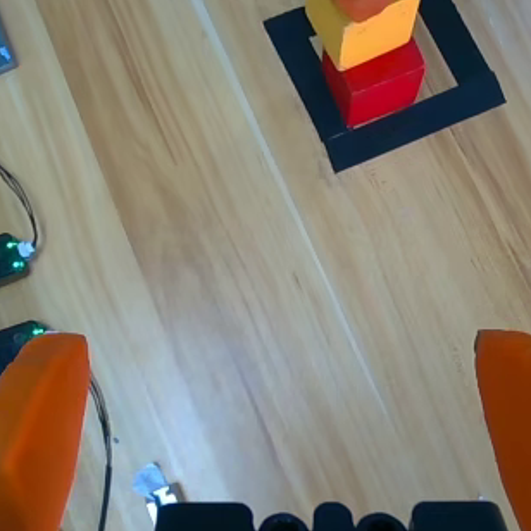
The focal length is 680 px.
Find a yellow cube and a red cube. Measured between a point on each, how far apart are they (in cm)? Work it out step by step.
Yellow cube: at (350, 43), depth ≈ 31.5 cm
Red cube: at (381, 87), depth ≈ 33.8 cm
Difference in the image plane ≈ 2.2 cm
Depth difference = 33.8 − 31.5 = 2.3 cm
Straight-line distance = √(difference in the image plane² + depth difference²) = √(2.2² + 2.3²) = 3.2 cm
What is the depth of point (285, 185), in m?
0.372
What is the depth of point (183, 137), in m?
0.382
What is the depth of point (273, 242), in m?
0.368
